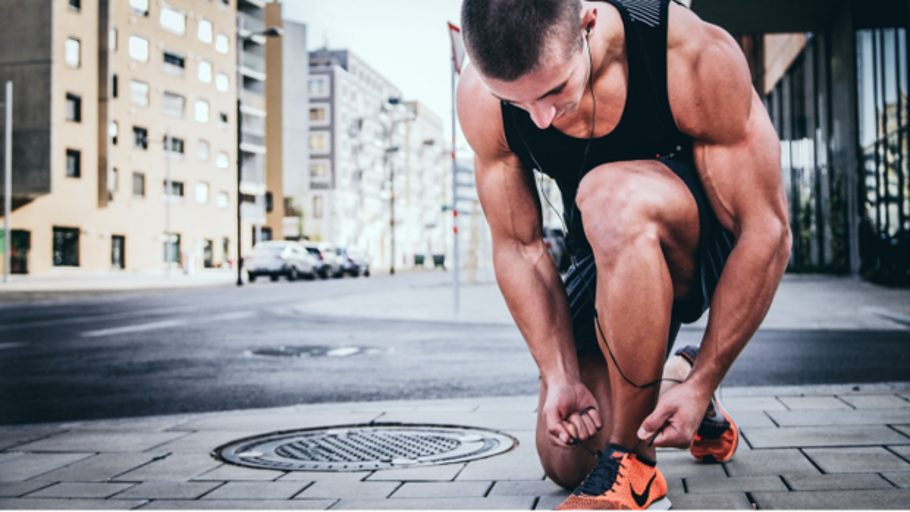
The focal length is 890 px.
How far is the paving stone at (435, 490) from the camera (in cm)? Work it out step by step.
Edge pixels: (396, 490), (488, 488)
Physical size: about 25.4 cm
Size in pixels = sqrt((488 - 396)^2 + (490 - 488)^2) = 92 px
Distance from the camera = focal length * physical size / size in pixels = 890 * 25.4 / 92 = 245.7 cm
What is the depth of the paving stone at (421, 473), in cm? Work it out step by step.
Edge pixels: (365, 479), (460, 471)
Physical size: about 28.9 cm
Size in pixels = sqrt((460 - 365)^2 + (479 - 471)^2) = 95 px
Distance from the camera = focal length * physical size / size in pixels = 890 * 28.9 / 95 = 270.7 cm
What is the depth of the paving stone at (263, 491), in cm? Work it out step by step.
Edge pixels: (203, 498), (309, 481)
Physical size: about 30.6 cm
Size in pixels = sqrt((309 - 203)^2 + (498 - 481)^2) = 107 px
Distance from the camera = focal length * physical size / size in pixels = 890 * 30.6 / 107 = 254.5 cm
